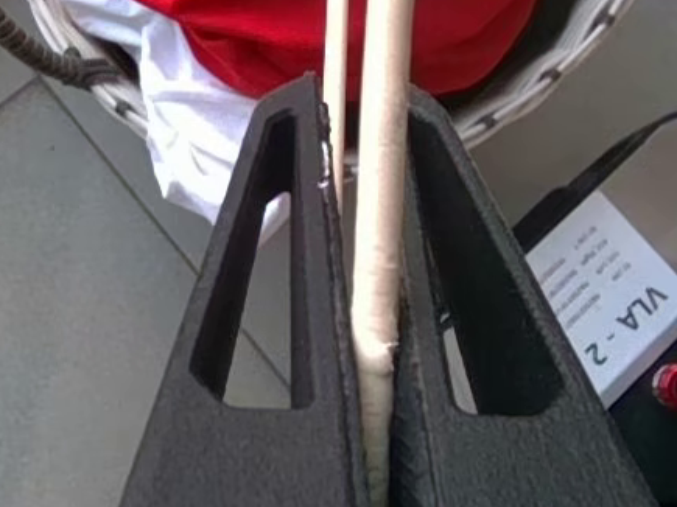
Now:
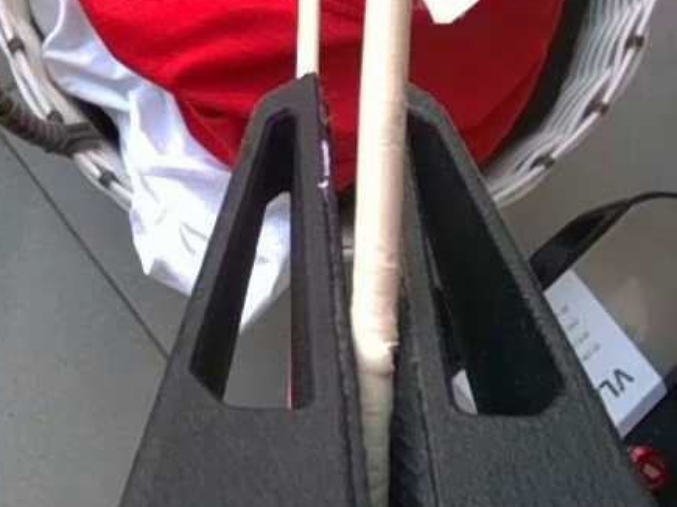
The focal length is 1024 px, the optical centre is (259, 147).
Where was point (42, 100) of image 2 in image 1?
[61, 38]
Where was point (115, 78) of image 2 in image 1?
[130, 16]
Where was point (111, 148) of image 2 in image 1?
[129, 82]
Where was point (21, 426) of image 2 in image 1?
[85, 374]
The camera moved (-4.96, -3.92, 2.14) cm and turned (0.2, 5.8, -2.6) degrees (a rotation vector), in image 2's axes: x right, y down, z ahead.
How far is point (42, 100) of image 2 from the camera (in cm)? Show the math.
Same point in image 1: (61, 38)
Lens distortion: small
Corrected for the turn = (61, 38) rotated by (-0.2, -5.8, 2.6) degrees = (-44, 27)
Disparity in x = -44 − 42 = -86 px
Pixels from centre = -44 − 259 = -303 px
Depth = (focal length × move right − pixels from centre × move ahead) ÷ disparity = (1024 × (-4.96) − (-303) × 2.14) ÷ (-86) = (-5079.04 − (-648.42)) ÷ (-86) = -4430.62 ÷ (-86) = 51.5 cm
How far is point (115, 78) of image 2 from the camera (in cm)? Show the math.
Same point in image 1: (130, 16)
Lens distortion: small
Corrected for the turn = (130, 16) rotated by (-0.2, -5.8, 2.6) degrees = (29, 9)
Disparity in x = 29 − 115 = -86 px
Pixels from centre = 29 − 259 = -230 px
Depth = (focal length × move right − pixels from centre × move ahead) ÷ disparity = (1024 × (-4.96) − (-230) × 2.14) ÷ (-86) = (-5079.04 − (-492.2)) ÷ (-86) = -4586.84 ÷ (-86) = 53.3 cm
